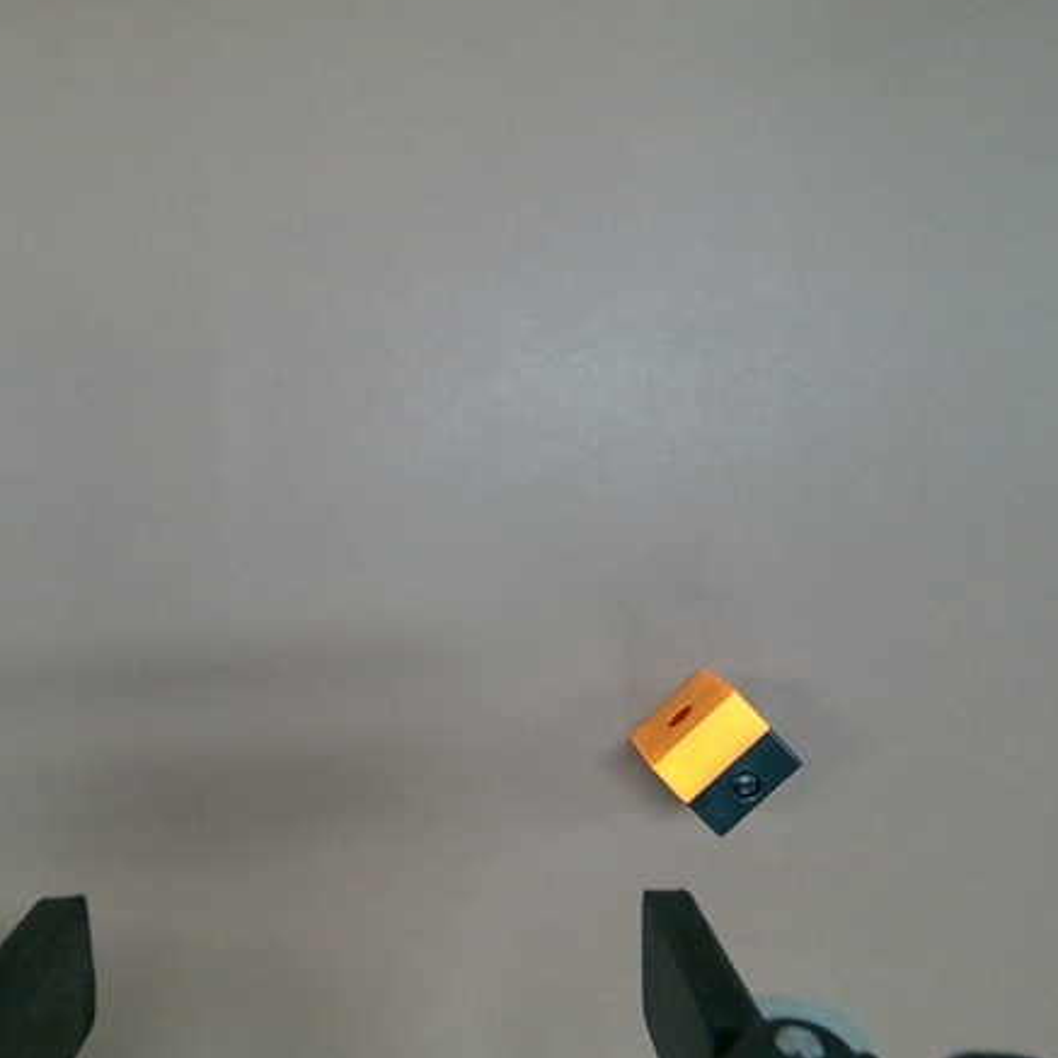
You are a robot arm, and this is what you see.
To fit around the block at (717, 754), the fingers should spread 85 millimeters.
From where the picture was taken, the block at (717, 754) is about 584 millimeters away.
